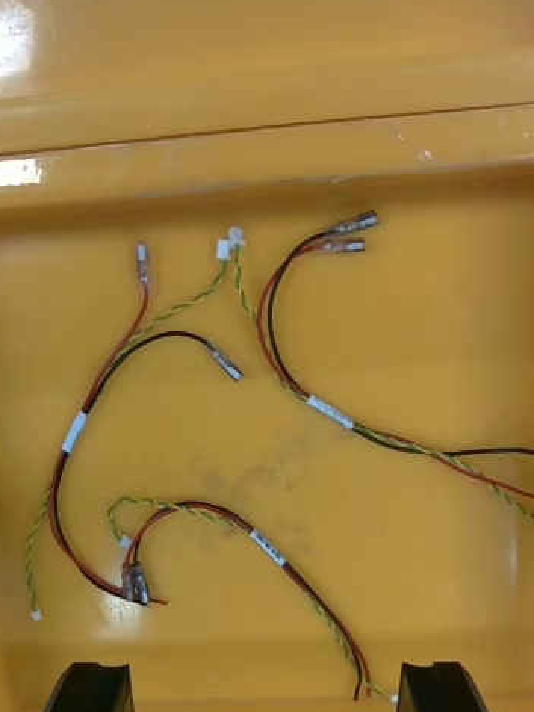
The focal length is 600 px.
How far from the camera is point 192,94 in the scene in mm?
182

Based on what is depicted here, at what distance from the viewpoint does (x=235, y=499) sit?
0.940 ft

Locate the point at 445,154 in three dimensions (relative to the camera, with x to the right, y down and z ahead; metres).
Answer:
(0.053, -0.060, 0.181)

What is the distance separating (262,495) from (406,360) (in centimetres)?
9.3

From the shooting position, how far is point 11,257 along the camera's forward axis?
0.26m

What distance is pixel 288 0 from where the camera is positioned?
0.756 feet

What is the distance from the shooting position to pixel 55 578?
0.30m

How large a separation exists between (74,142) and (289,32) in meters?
0.10

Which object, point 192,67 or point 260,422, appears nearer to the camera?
point 192,67

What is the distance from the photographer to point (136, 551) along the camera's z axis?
295 millimetres

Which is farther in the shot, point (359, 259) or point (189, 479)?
point (189, 479)

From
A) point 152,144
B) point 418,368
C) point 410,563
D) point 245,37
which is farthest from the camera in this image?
point 410,563

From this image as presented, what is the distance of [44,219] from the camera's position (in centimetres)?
25.7

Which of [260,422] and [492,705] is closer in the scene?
[260,422]

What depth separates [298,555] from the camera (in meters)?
0.29

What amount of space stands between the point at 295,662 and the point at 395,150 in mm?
262

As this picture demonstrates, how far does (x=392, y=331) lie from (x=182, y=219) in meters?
0.10

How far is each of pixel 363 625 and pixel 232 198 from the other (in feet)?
0.72

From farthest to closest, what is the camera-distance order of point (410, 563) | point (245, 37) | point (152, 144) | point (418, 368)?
point (410, 563), point (418, 368), point (245, 37), point (152, 144)

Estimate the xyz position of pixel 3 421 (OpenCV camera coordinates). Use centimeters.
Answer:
(-12.6, 3.1, 28.3)

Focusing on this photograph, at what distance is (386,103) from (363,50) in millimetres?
70

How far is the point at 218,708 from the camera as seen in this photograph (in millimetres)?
317

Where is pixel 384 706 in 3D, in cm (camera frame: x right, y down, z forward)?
(6.4, 19.0, 31.0)
